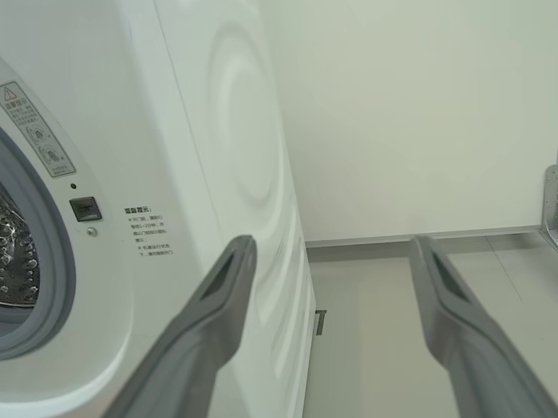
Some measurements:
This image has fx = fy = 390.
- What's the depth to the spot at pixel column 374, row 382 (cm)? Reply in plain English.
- The camera is separated from the spot at pixel column 374, row 382 by 68.0 centimetres.
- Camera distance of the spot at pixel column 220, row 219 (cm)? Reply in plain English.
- The z-distance from the camera to the spot at pixel column 220, row 219 is 38.3 centimetres.
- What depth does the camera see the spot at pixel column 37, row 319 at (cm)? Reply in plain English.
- Along the camera's viewing axis, the spot at pixel column 37, row 319 is 40.6 centimetres out.
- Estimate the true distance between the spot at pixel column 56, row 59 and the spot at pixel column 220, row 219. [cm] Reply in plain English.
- The straight-line distance between the spot at pixel column 56, row 59 and the spot at pixel column 220, row 219 is 17.5 centimetres.
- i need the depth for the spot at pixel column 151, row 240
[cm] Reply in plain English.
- The spot at pixel column 151, row 240 has a depth from the camera of 33.0 centimetres.
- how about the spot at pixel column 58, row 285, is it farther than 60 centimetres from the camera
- no
